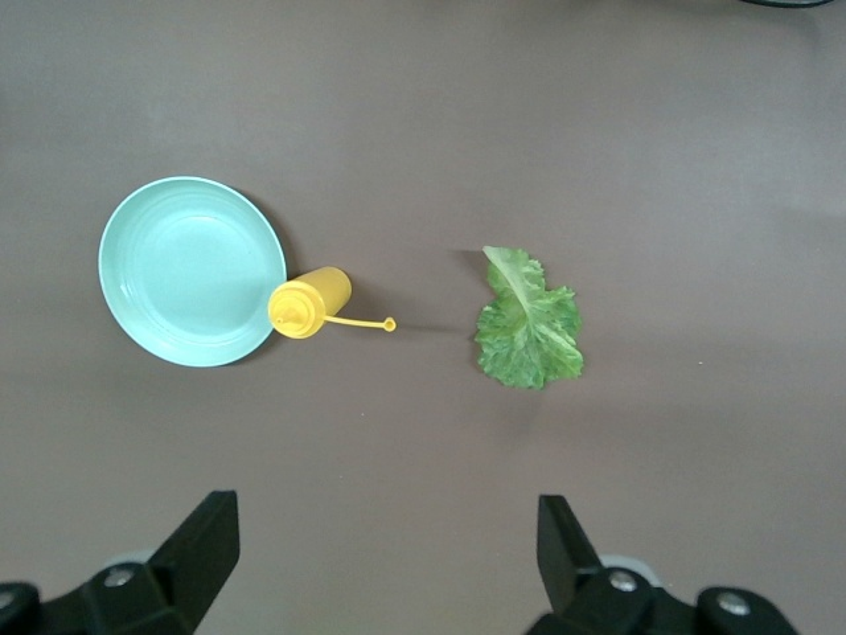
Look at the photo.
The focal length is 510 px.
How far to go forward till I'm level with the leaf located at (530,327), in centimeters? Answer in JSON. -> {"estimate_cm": 37.5}
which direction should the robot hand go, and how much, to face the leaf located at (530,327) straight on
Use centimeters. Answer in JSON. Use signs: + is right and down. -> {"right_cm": 12.4, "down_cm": -0.8}
